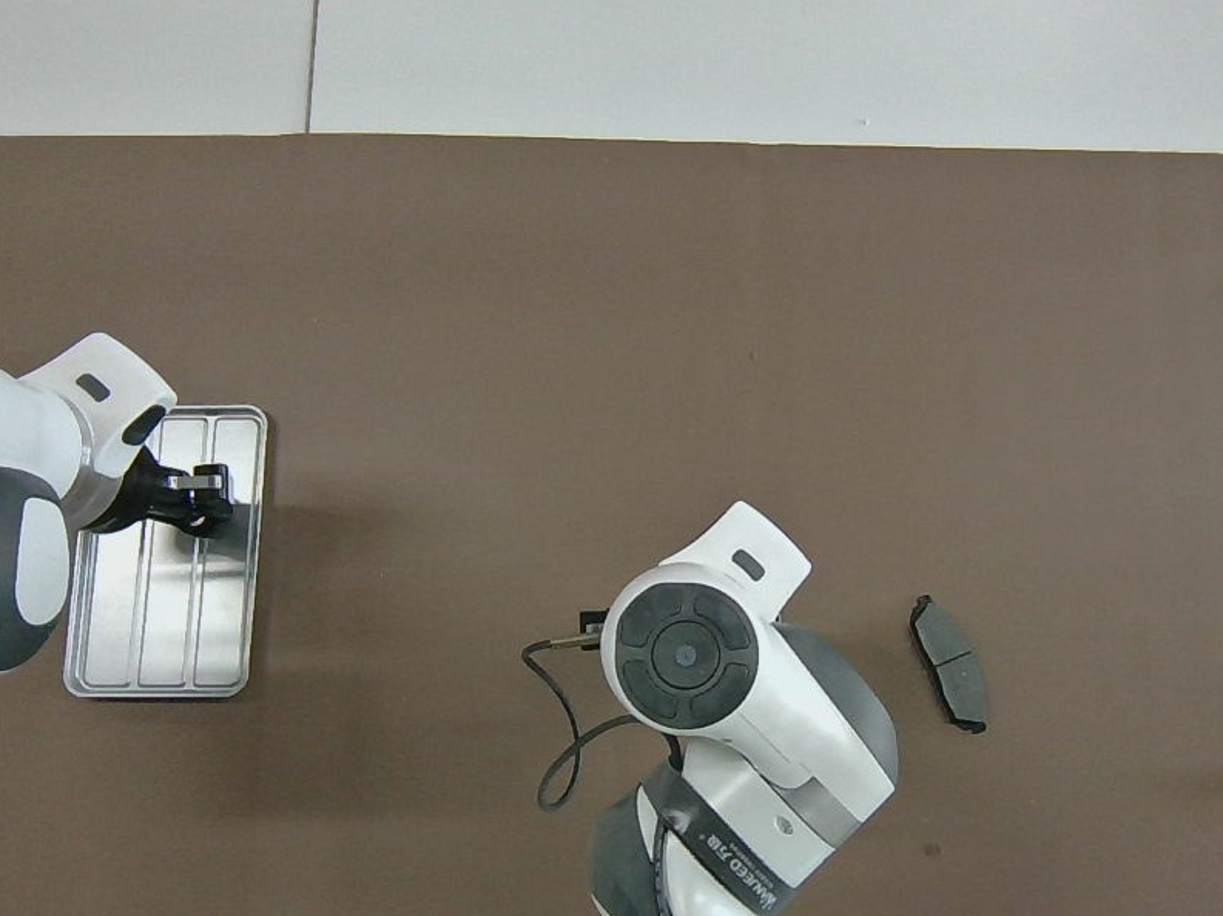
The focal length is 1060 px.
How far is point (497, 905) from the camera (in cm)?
84.3
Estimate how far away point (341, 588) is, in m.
0.86
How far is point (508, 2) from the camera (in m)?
0.95
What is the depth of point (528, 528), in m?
0.88
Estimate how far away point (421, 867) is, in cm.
84.6
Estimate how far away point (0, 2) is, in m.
0.95
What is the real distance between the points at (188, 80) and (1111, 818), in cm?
101.5
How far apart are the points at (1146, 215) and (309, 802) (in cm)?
86.4
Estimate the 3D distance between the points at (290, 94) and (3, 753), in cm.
60.5
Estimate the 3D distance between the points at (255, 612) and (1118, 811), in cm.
71.8
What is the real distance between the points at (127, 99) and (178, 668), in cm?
51.0
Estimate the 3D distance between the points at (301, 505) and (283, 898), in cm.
31.5
